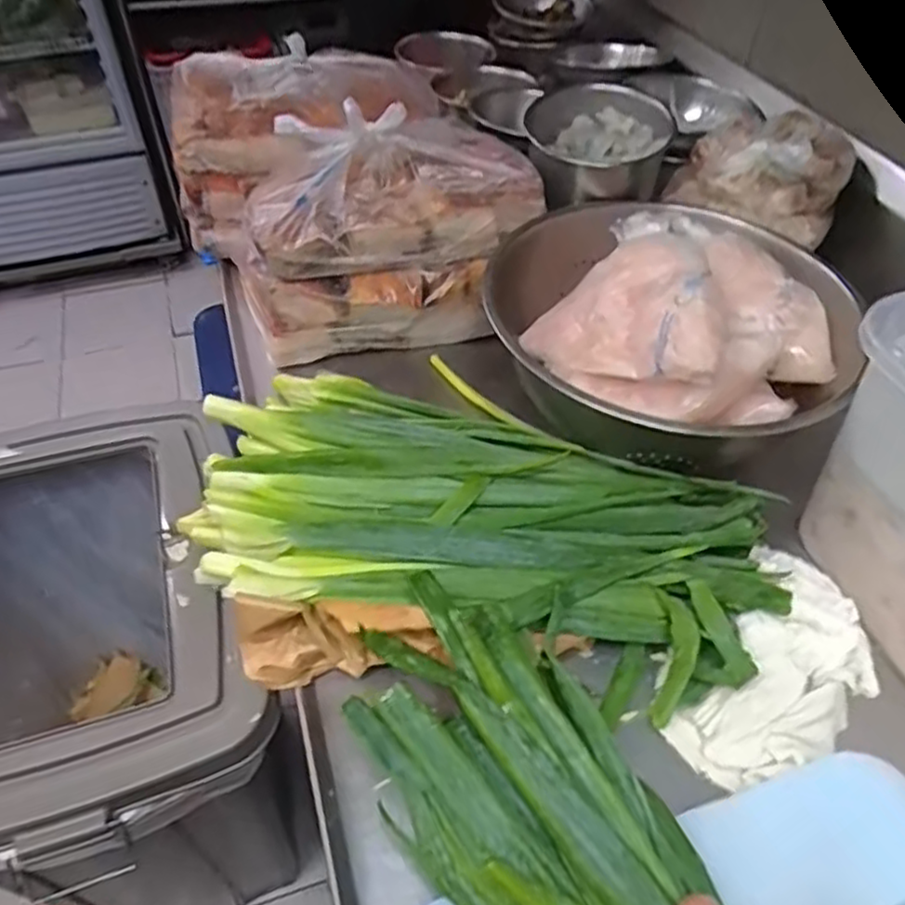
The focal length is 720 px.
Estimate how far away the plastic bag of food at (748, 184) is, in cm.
77.7
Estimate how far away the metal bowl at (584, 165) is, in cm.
77.9
